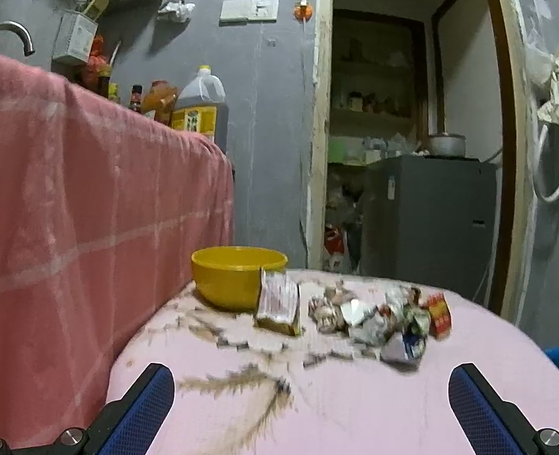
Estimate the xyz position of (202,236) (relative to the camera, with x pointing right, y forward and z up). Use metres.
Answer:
(-0.137, 0.574, -0.013)

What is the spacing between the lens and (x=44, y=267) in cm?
17.5

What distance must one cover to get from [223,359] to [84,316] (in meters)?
0.130

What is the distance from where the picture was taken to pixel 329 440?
0.576ft

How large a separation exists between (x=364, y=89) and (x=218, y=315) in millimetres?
2121

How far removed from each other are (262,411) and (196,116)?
0.678m

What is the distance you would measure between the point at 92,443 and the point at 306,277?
46.6 centimetres

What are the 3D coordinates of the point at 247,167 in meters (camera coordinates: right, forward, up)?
(-0.089, 0.888, 0.164)

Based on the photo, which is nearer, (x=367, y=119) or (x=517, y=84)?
(x=517, y=84)

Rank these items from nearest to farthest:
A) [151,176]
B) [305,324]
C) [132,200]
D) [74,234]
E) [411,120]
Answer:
[74,234] < [132,200] < [151,176] < [305,324] < [411,120]

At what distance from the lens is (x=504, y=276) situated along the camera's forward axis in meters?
0.942

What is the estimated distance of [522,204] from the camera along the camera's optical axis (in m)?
0.873

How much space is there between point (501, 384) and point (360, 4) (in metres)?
2.461

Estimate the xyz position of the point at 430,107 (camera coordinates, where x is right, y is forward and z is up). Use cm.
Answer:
(99.4, 195.5, 85.2)

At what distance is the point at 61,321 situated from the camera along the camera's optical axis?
191 mm

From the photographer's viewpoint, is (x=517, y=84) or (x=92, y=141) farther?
(x=517, y=84)

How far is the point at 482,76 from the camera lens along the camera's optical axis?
4.347 feet

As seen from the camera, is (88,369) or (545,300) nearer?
(88,369)

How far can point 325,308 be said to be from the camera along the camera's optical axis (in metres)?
0.388

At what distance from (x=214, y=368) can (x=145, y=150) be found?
23.9 cm

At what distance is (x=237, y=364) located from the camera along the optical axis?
0.266 m

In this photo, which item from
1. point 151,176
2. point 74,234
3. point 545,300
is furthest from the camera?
point 545,300

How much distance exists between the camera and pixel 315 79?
2.843 feet
